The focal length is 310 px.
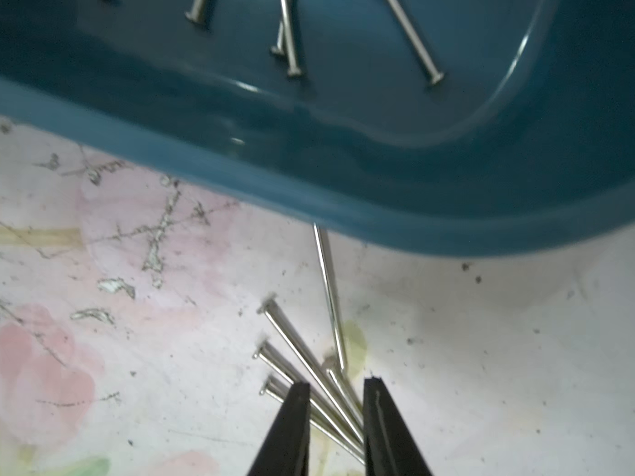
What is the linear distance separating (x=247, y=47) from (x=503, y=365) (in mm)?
142

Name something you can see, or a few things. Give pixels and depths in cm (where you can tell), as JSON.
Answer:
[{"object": "bench", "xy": [515, 357], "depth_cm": 11.4}, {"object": "storage box", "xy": [373, 192]}]

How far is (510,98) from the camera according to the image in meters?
0.09

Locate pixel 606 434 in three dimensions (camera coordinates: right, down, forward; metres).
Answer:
(0.111, 0.070, 0.114)

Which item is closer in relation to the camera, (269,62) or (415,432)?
(269,62)

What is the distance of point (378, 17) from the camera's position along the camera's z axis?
0.304 feet

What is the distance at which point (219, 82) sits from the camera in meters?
0.10

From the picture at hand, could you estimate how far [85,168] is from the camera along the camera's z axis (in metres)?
0.13

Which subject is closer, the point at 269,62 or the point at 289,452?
the point at 289,452

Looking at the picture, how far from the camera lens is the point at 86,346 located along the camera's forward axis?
0.15 meters

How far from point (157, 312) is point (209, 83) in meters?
0.09

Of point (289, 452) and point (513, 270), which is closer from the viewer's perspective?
point (289, 452)

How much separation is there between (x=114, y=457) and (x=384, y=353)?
0.14m

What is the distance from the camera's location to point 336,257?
0.12m

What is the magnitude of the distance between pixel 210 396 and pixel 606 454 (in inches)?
6.38

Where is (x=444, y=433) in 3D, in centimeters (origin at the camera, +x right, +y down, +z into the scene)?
(5.2, 7.4, 12.6)

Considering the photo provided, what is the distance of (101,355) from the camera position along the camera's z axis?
0.15 metres

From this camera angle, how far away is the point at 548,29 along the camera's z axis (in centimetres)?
8.1
